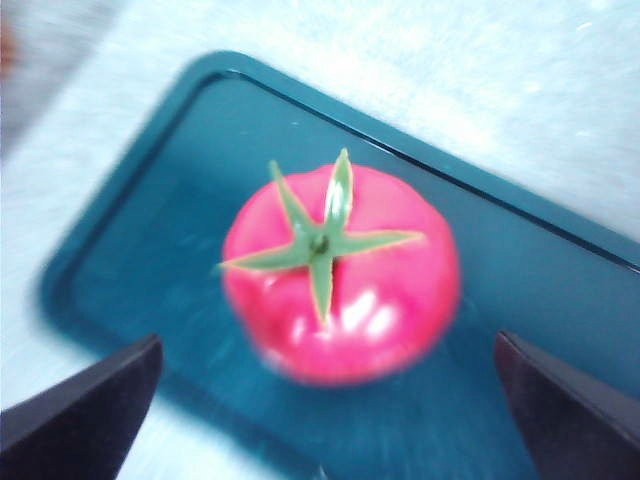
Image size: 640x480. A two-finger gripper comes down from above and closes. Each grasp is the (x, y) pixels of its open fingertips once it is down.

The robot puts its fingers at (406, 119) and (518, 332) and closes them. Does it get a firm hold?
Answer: No

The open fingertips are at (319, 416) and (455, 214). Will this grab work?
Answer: Yes

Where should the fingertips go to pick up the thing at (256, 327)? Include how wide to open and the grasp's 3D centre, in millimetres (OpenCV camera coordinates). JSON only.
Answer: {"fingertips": [[215, 292], [463, 255]], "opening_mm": 90, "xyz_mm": [4, 13, 162]}

